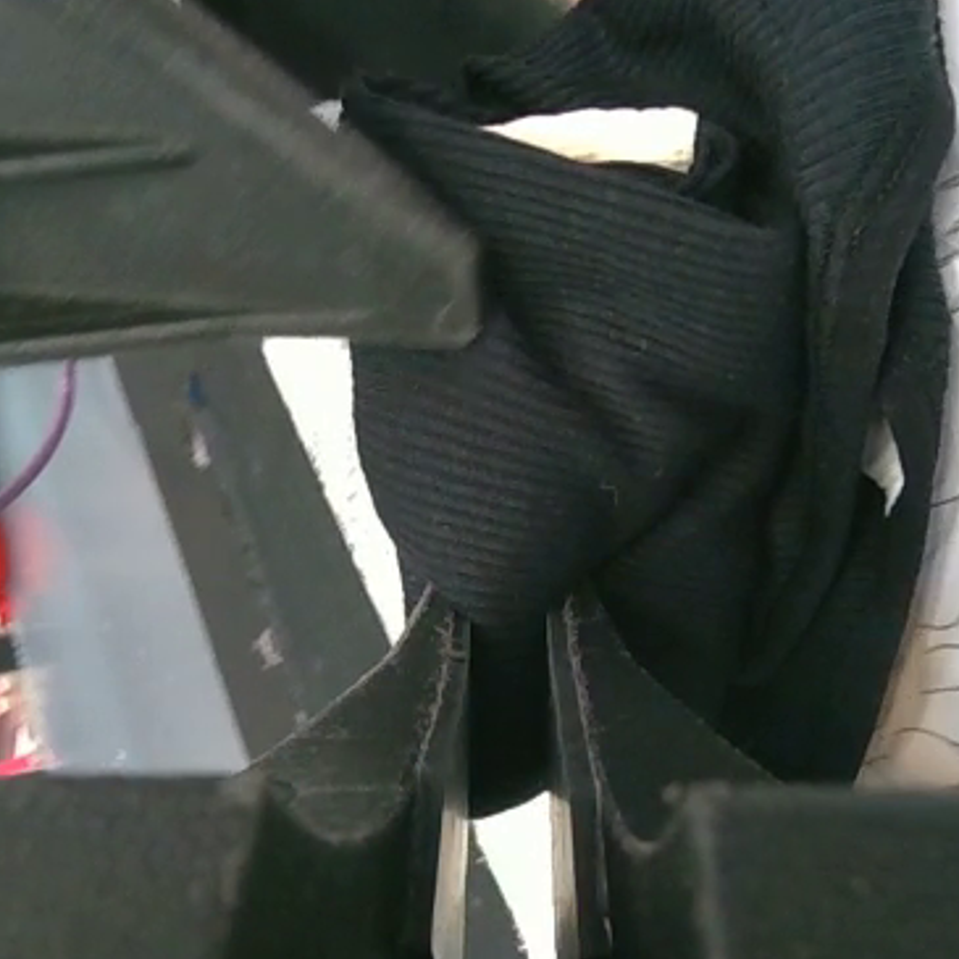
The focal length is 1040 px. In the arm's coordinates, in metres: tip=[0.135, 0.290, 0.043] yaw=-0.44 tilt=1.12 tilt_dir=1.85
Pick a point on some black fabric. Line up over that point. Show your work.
Black fabric: at (687, 363)
Where the gripper would land: (676, 570)
Gap right in the image ~ 0.033 m
Gap up in the image ~ 0.034 m
Image right, in the arm's axes = (cos(yaw), sin(yaw)) = (cos(-0.44), sin(-0.44)) = (0.905, -0.426)
Image up, in the arm's axes = (-sin(yaw), cos(yaw)) = (0.426, 0.905)
Move = gap right * image right + gap up * image up = 0.033 * (0.905, -0.426) + 0.034 * (0.426, 0.905) = (0.044, 0.017) m
Target = tip + move = (0.135, 0.290) + (0.044, 0.017) = (0.179, 0.307) m
Length of the move = sqrt(0.044**2 + 0.017**2) = 0.047 m
Lined up to begin with (within 0.02 m)? 0.047 >= 0.02, so no
